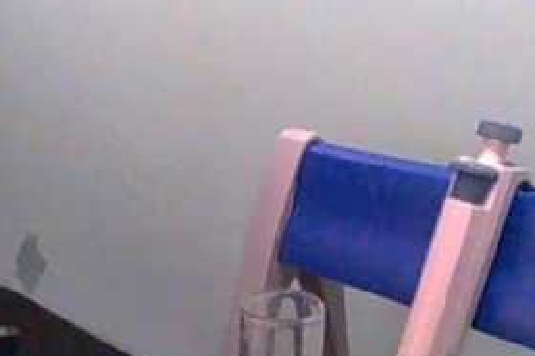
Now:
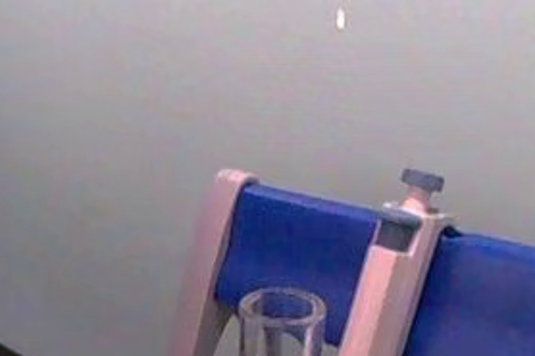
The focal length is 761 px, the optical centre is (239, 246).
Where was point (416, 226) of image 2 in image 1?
[493, 178]
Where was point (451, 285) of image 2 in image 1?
[527, 241]
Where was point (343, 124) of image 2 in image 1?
[407, 85]
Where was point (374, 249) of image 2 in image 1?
[449, 202]
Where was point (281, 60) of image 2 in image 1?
[343, 22]
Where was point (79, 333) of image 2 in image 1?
[134, 302]
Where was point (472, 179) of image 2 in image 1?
out of view
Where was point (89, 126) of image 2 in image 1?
[145, 94]
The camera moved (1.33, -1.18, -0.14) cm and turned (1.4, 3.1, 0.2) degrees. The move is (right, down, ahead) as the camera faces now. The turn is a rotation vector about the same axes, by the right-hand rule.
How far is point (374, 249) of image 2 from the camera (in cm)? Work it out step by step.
In image 1: (449, 202)
Lens distortion: small
Without the rotation = (449, 202) rotated by (-1.4, -3.1, -0.2) degrees = (405, 220)
Parallax in x = 405 - 374 = 31 px
Pixels from centre = 405 - 239 = 166 px
Depth = (focal length × move right - pixels from centre × move ahead) / parallax = (761 × 1.33 - 166 × (-0.14)) / 31 = (1012.13 - (-23.24)) / 31 = 1035.37 / 31 = 33.4 cm
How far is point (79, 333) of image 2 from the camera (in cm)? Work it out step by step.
In image 1: (134, 302)
Lens distortion: small
Without the rotation = (134, 302) rotated by (-1.4, -3.1, -0.2) degrees = (92, 322)
Parallax in x = 92 - 79 = 13 px
Pixels from centre = 92 - 239 = -147 px
Depth = (focal length × move right - pixels from centre × move ahead) / parallax = (761 × 1.33 - (-147) × (-0.14)) / 13 = (1012.13 - 20.58) / 13 = 991.55 / 13 = 76.3 cm
